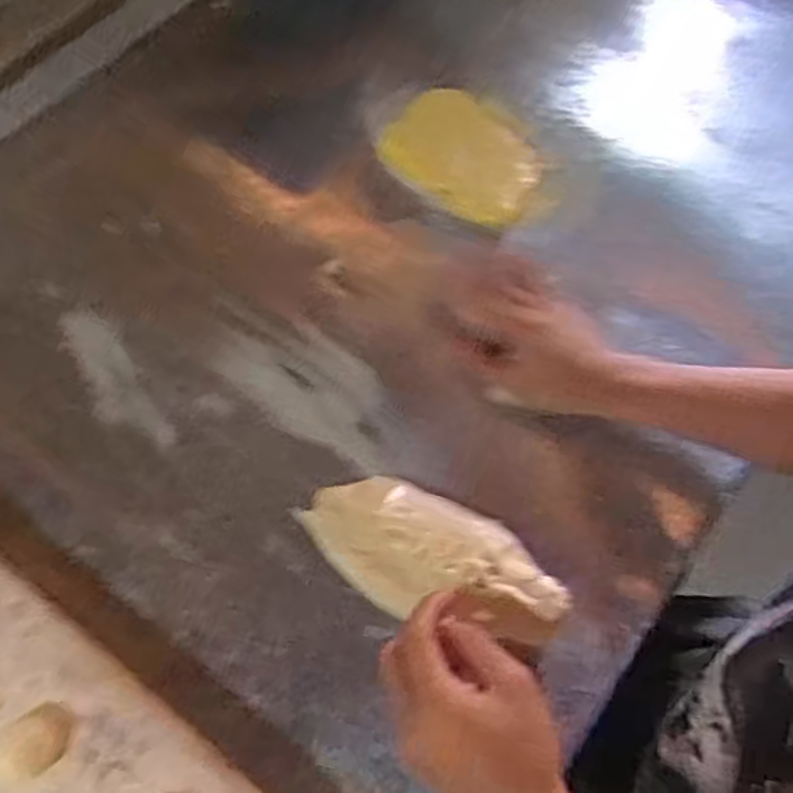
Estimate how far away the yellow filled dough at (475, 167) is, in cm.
68.2
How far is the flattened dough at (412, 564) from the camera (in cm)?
53.7
